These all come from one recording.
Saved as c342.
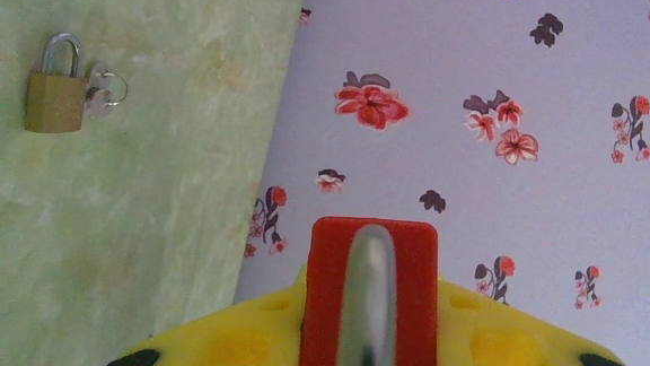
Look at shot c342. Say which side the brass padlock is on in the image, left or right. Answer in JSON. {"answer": "left"}
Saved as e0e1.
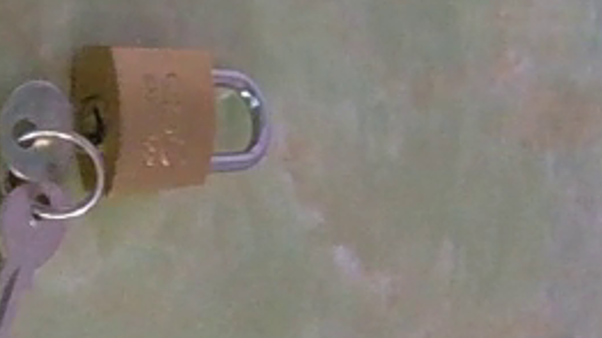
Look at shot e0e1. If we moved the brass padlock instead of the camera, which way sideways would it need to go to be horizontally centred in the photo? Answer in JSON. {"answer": "right"}
